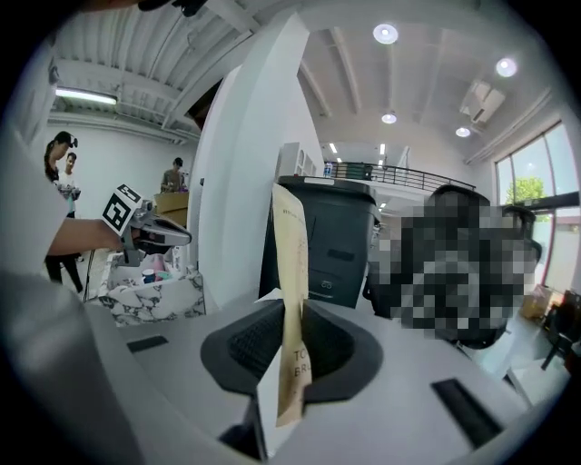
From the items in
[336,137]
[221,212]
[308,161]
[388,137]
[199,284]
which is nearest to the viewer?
[221,212]

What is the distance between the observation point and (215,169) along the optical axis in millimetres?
485

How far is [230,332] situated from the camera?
58 mm

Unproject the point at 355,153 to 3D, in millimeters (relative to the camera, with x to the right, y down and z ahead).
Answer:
(2906, -3654, 5472)

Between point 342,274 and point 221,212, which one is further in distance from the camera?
point 342,274

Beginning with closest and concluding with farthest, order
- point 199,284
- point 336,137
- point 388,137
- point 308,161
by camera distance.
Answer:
point 199,284, point 308,161, point 388,137, point 336,137

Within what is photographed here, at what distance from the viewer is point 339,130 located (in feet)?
16.451

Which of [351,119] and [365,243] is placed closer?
[365,243]

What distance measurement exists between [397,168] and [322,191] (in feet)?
20.836

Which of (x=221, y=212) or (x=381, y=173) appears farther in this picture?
(x=381, y=173)

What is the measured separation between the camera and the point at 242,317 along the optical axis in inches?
2.91

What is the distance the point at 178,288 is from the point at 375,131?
7037 mm

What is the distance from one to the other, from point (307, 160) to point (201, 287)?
2.381m

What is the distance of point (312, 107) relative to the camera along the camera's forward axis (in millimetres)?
4670

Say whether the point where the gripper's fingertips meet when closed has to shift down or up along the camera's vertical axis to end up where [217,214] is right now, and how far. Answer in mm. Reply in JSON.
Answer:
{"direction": "up", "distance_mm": 119}

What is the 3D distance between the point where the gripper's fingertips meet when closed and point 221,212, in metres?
0.453

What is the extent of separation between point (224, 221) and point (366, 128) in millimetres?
6715

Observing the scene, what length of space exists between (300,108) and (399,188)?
500.5 centimetres

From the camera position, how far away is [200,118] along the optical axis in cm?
185.5

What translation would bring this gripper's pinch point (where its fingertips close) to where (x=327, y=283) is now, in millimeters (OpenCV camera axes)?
(175, 195, 519)

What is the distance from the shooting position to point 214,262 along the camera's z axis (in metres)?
0.508

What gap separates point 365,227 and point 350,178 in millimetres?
6181

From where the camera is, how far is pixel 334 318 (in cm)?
7.5

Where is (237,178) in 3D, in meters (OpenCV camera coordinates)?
(-0.204, -0.201, 0.471)

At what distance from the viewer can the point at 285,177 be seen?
62.4cm

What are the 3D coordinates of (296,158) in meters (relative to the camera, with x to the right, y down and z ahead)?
(0.061, -1.094, 1.883)

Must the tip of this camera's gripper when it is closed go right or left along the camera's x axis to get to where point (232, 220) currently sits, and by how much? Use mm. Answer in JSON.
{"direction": "left", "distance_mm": 221}
